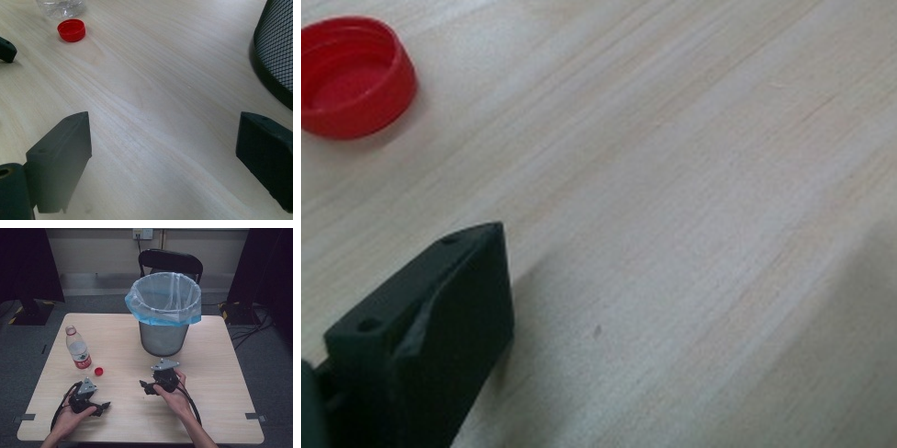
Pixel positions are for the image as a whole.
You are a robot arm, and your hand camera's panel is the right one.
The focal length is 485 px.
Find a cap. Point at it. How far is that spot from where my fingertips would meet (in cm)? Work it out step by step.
Where the fingertips would meet: pixel (707, 248), depth ≈ 11.4 cm
Cap: pixel (337, 74), depth ≈ 13.5 cm
Forward = object depth − fingertip depth = 13.5 − 11.4 = 2.1 cm
Right of the fingertips ≈ -10.2 cm
Down from the fingertips ≈ -4.7 cm
Distance = √(forward² + right² + down²) = √(2.1² + (-10.2)² + (-4.7)²) = 11.4 cm
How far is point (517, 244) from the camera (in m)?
0.11
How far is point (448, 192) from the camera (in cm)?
12.0
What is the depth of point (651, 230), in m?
0.12
